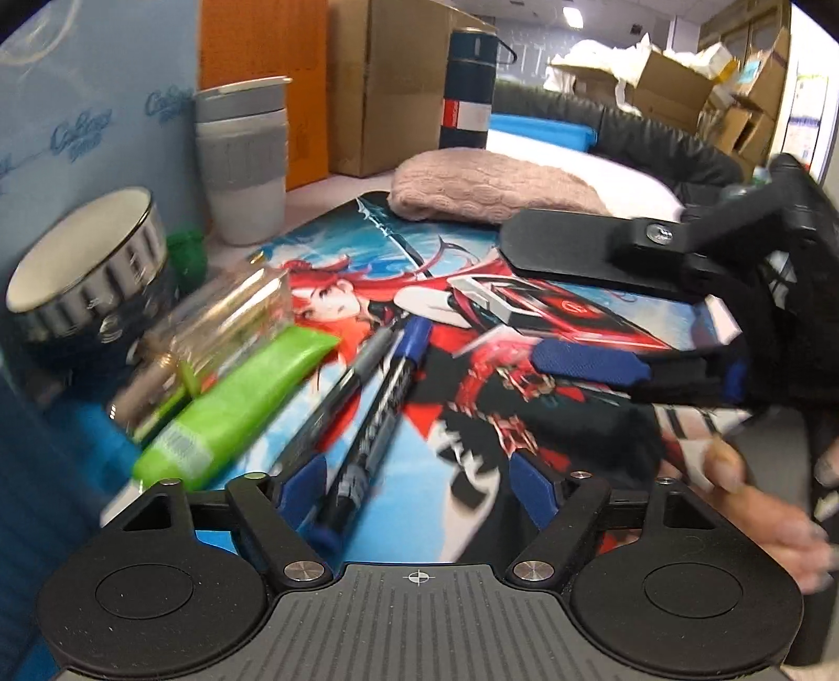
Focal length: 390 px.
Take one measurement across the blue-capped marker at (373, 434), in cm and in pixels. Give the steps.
Real size: about 1.5 cm
Edges: (359, 428), (389, 442)
Size in the image = sqrt((389 - 359)^2 + (442 - 428)^2) = 33 px
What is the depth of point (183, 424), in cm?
15.2
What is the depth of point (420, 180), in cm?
36.1
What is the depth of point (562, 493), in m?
0.097
